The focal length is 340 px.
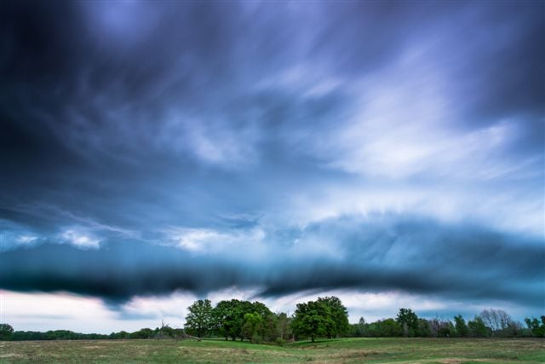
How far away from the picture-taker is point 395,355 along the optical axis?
51500mm

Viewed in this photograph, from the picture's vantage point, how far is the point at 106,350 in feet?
189

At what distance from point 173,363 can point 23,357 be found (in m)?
19.6

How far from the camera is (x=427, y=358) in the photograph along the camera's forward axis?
4038 centimetres

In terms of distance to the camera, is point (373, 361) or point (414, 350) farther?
point (414, 350)

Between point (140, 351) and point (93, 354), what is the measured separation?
348 inches

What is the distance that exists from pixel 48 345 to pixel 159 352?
3167 cm

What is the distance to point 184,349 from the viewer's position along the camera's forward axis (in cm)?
6234

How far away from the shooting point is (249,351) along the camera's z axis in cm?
6588

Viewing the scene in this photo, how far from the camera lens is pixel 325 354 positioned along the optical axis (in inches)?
2409

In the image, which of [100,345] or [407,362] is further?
[100,345]

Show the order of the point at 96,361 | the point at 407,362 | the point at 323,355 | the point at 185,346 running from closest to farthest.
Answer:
the point at 407,362 → the point at 96,361 → the point at 323,355 → the point at 185,346

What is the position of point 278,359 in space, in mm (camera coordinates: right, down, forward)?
(968, 26856, 51656)

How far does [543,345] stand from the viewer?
61.7 metres

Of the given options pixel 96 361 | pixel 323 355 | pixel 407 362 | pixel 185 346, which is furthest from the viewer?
pixel 185 346

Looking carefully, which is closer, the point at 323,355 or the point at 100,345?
the point at 323,355

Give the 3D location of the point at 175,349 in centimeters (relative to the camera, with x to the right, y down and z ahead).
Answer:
(-1753, 3042, 6178)

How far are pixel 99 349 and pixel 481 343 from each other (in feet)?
269

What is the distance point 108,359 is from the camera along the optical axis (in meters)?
44.6

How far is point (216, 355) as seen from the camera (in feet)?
177

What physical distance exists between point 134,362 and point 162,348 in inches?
1001

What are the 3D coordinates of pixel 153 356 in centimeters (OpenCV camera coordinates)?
(-1755, 2580, 5034)

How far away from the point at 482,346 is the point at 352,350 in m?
24.0
